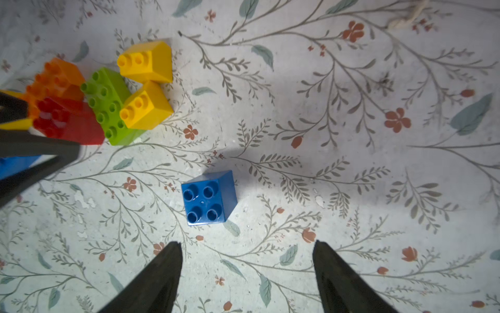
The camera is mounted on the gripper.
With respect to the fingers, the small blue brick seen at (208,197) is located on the left.
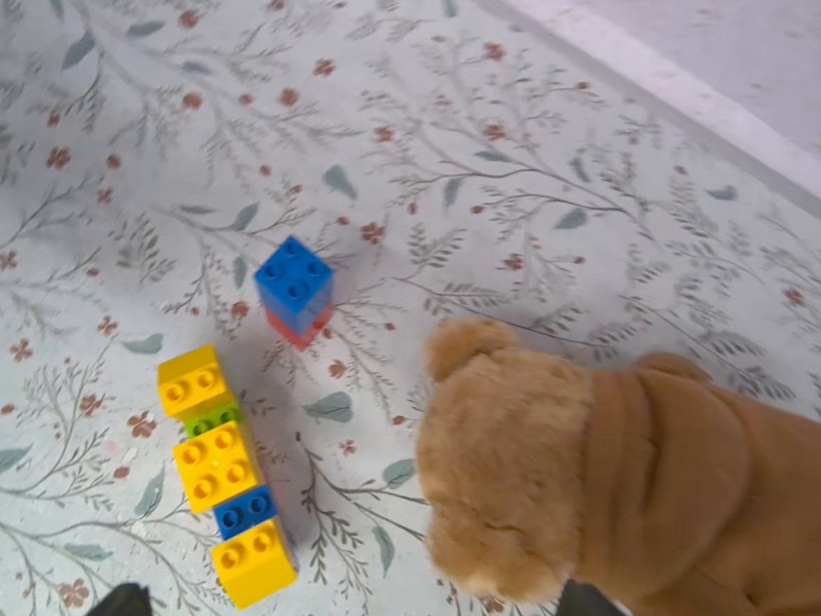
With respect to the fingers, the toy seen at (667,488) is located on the right.
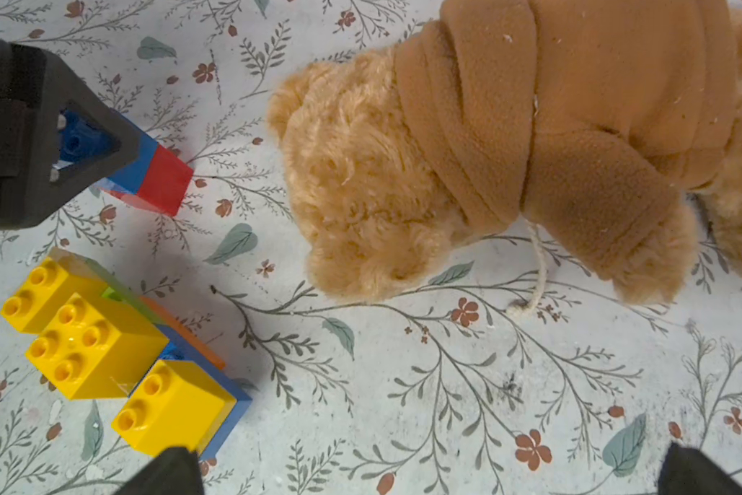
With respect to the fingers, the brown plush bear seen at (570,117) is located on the right.
